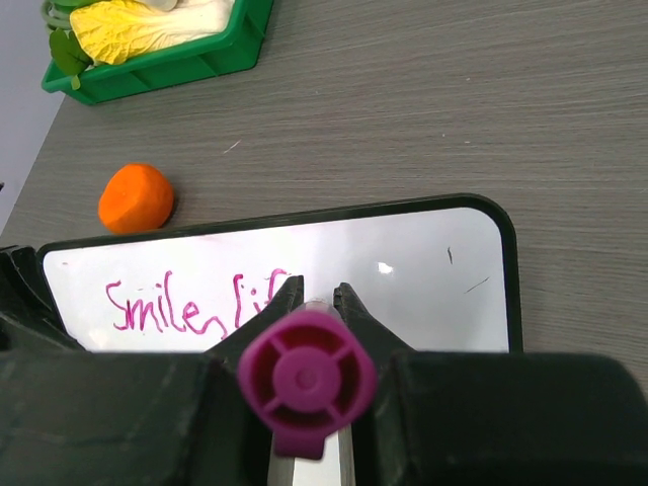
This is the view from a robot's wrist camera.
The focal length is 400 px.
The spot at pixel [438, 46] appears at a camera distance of 37.1 cm.
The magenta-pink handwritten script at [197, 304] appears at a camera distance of 22.9 cm.
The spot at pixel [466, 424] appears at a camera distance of 3.1 cm.
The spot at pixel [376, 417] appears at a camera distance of 5.1 cm.
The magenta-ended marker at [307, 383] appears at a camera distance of 5.2 cm.
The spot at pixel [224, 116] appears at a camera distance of 46.9 cm.
